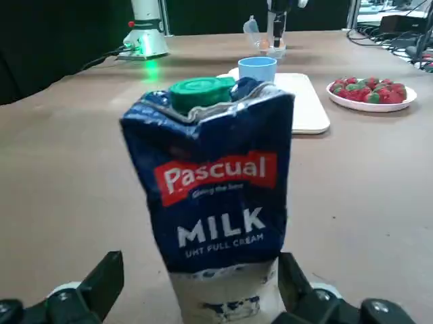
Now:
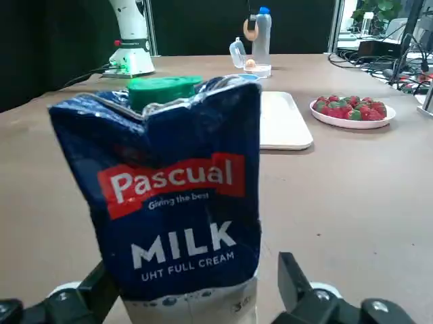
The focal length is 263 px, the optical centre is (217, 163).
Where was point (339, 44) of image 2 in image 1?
[359, 19]
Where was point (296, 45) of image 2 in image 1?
[313, 21]
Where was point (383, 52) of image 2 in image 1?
[406, 27]
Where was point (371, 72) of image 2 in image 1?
[393, 50]
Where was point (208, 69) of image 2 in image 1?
[221, 49]
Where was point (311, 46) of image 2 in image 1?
[329, 22]
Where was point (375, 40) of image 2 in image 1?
[399, 15]
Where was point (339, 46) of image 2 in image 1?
[360, 20]
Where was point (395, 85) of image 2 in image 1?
[418, 64]
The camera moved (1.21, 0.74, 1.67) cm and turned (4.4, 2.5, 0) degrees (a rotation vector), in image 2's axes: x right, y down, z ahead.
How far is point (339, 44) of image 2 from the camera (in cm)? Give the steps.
In image 1: (359, 19)
Lens distortion: small
Corrected for the turn = (359, 19) rotated by (-4.4, -2.5, 0) degrees = (340, 47)
Parallax in y = 47 − 44 = 3 px, too small to triangulate
Depth by eye ≈ 159.2 cm
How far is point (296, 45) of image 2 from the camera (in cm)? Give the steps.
In image 1: (313, 21)
Lens distortion: small
Corrected for the turn = (313, 21) rotated by (-4.4, -2.5, 0) degrees = (297, 48)
Parallax in y = 48 − 45 = 3 px, too small to triangulate
Depth by eye ≈ 158.3 cm
